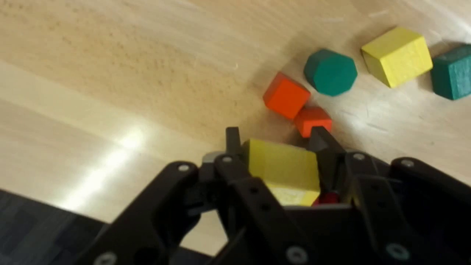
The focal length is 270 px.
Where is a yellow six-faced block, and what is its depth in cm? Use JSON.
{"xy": [396, 53], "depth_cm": 23.7}
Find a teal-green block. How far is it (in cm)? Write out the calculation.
Pixel: (331, 73)
Edges: (305, 65), (354, 81)
Apparent size = √((354 - 305)² + (81 - 65)²) = 52 px
Actual size ≈ 4.8 cm
Distance from the camera = focal length × actual size / apparent size = 270 × 4.8 / 52 = 24.9 cm
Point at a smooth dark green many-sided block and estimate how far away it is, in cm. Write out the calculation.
Pixel: (450, 73)
Edges: (450, 50), (450, 99)
Apparent size = 99 - 50 = 49 px
Actual size ≈ 4.7 cm
Distance from the camera = focal length × actual size / apparent size = 270 × 4.7 / 49 = 25.9 cm
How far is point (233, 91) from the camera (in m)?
0.285
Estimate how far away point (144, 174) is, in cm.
33.0
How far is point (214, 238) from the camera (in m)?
0.379
